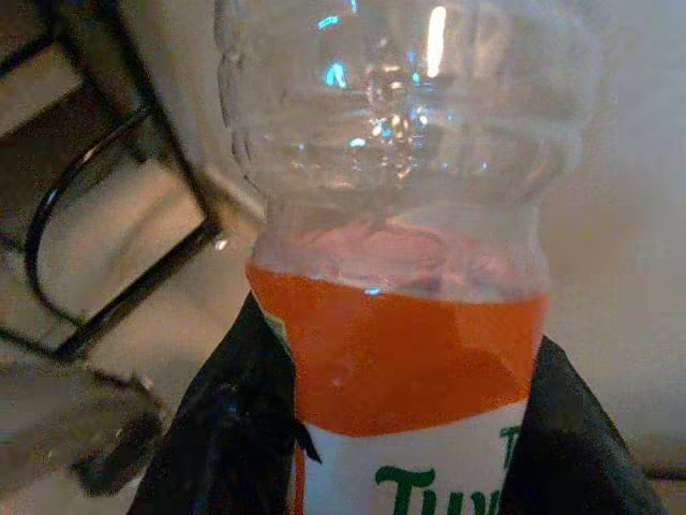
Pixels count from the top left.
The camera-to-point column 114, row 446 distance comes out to 16.0 inches.
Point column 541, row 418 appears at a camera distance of 2.4 inches.
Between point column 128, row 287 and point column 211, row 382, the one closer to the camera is point column 211, row 382.
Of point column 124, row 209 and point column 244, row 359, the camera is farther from point column 124, row 209.
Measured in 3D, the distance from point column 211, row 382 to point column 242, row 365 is 0.2 inches.
